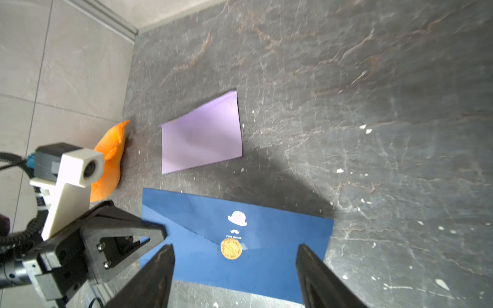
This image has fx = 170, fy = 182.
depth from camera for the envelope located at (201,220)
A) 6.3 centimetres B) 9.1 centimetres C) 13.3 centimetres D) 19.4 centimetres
D
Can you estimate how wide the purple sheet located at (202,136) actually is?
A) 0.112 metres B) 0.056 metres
A
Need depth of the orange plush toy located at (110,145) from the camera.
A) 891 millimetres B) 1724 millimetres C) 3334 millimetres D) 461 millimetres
D
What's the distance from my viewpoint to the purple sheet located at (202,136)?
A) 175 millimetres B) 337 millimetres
B
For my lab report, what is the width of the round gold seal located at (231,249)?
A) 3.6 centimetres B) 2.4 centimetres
B
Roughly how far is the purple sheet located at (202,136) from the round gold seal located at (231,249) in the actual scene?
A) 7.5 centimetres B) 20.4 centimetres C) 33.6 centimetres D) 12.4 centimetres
B
